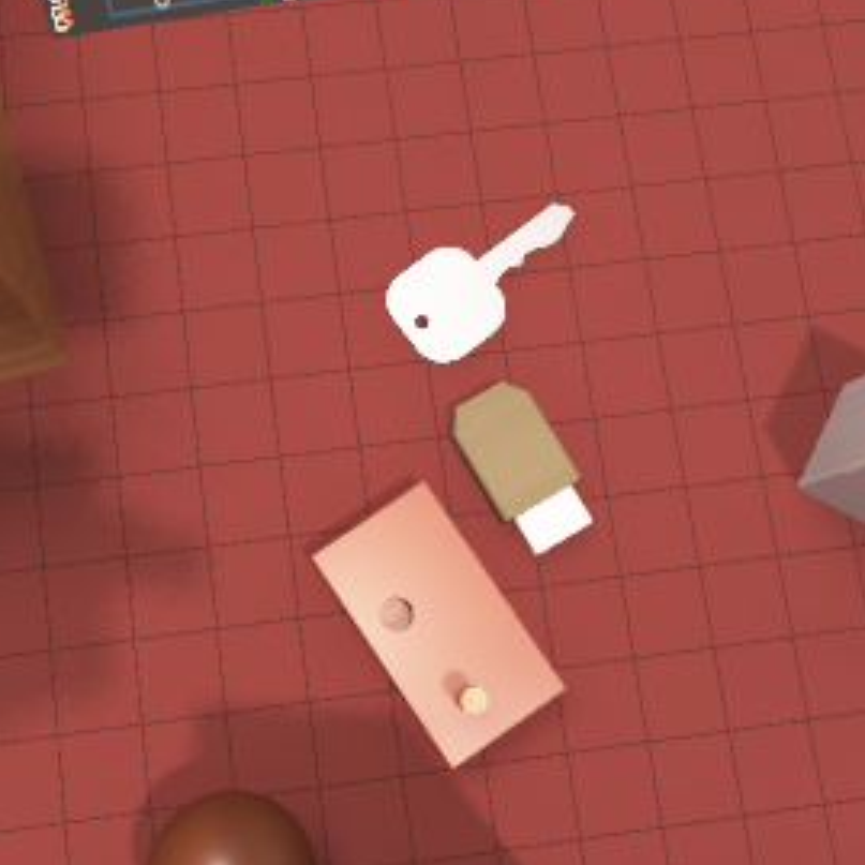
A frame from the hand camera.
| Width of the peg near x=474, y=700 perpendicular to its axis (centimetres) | 0.6 |
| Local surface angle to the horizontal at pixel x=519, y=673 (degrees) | 0 |
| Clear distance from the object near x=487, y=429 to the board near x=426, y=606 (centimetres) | 1.2 |
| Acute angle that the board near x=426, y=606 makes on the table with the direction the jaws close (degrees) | 56 |
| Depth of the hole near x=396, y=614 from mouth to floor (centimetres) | 1.0 |
